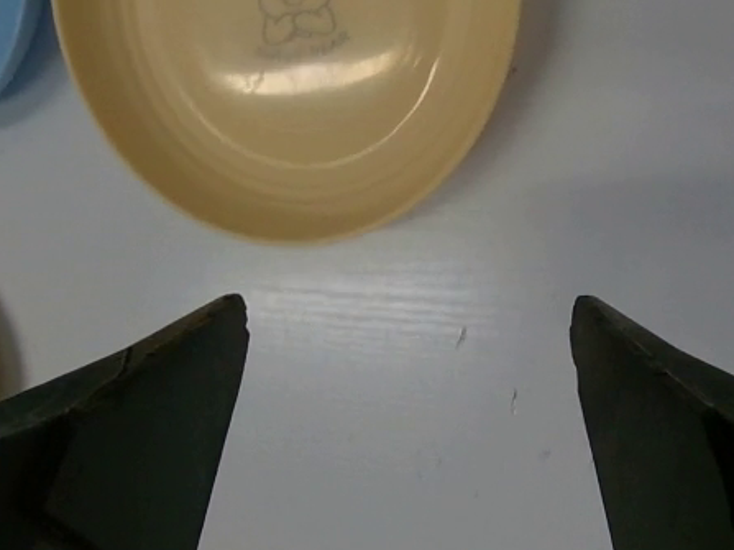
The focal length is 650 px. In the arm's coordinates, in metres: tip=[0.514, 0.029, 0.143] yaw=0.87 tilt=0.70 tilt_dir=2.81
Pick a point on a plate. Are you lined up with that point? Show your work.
Plate: pixel (286, 12)
Spot straight below the gripper: (508, 209)
Gap right in the picture ≈ -0.093 m
Gap up in the picture ≈ 0.079 m
Picture right, in the arm's axes = (cos(yaw), sin(yaw)) = (cos(0.87), sin(0.87)) = (0.645, 0.764)
Picture up, in the arm's axes = (-sin(yaw), cos(yaw)) = (-0.764, 0.645)
Move = gap right × picture right + gap up × picture up = -0.093 × (0.645, 0.764) + 0.079 × (-0.764, 0.645) = (-0.120, -0.020) m
New position = tip + move = (0.514, 0.029) + (-0.120, -0.020) = (0.394, 0.009) m
Length of the move = √((-0.120)² + (-0.020)²) = 0.122 m
Lined up (within 0.02 m)? 0.122 ≥ 0.02, so no
